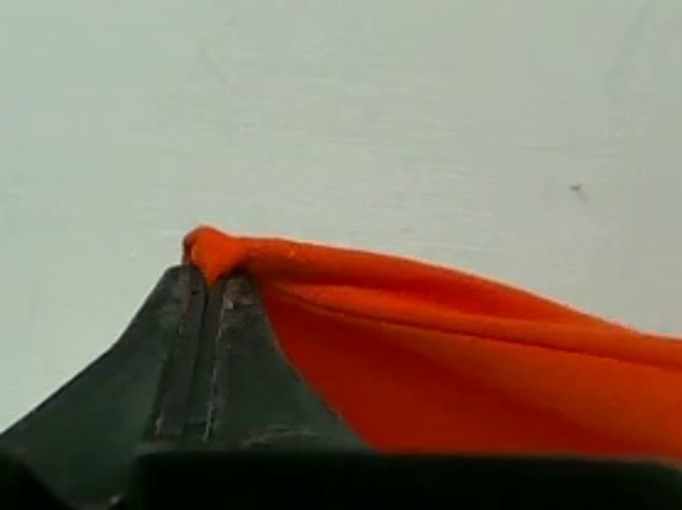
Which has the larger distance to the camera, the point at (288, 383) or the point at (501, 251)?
the point at (501, 251)
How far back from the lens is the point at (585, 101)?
about 50.4 centimeters
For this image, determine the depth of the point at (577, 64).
about 51.2 centimeters
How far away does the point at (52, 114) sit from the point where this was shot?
about 47.2 centimeters
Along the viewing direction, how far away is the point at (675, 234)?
about 47.9 centimeters
